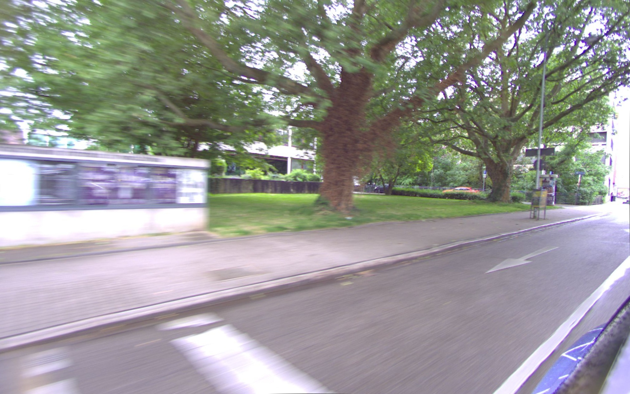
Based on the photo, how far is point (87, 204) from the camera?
268 inches

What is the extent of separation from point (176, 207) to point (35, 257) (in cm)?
291

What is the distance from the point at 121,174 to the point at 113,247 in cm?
172

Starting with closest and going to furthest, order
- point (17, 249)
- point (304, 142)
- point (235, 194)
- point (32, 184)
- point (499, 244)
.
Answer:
point (17, 249) → point (32, 184) → point (499, 244) → point (304, 142) → point (235, 194)

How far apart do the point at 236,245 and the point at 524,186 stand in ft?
144

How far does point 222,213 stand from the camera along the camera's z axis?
39.2ft

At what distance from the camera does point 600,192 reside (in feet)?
133

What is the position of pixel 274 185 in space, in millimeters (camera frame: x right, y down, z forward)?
(-3460, -715, 31246)

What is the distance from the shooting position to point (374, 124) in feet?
39.2

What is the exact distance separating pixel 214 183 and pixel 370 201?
12520 mm

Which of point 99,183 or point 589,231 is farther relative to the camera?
point 589,231

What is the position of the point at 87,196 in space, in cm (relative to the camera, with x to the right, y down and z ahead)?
(-467, 7, 682)

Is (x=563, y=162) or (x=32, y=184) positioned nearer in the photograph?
(x=32, y=184)

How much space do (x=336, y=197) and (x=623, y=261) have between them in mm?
8217

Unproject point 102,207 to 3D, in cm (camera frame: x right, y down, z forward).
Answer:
(-442, 30, 691)

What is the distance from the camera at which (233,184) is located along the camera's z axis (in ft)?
90.8

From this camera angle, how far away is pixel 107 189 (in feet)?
23.1

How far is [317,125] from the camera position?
43.1ft

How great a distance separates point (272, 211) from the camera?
12.8m

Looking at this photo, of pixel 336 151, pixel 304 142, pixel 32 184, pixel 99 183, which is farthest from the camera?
pixel 304 142

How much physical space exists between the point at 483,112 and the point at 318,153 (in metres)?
11.6

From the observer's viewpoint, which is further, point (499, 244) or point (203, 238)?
point (499, 244)

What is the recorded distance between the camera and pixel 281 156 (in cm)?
4758
